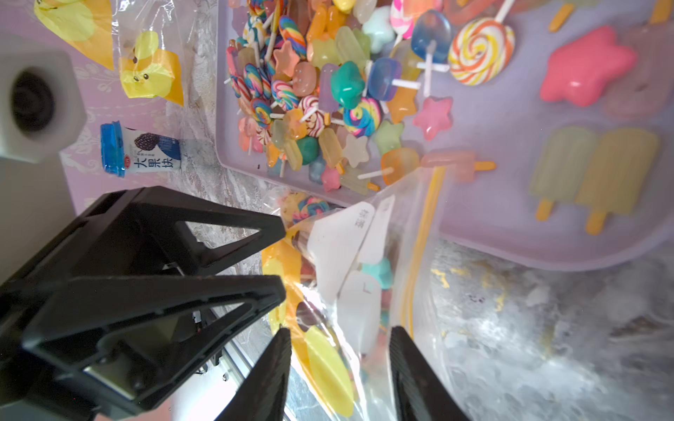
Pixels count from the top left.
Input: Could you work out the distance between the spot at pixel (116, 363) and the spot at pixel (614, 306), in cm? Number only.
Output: 20.0
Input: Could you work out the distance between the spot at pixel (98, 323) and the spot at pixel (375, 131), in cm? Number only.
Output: 15.5
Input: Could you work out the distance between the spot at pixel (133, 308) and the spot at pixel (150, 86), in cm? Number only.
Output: 43.8
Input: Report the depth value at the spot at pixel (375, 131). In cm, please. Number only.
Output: 15.5
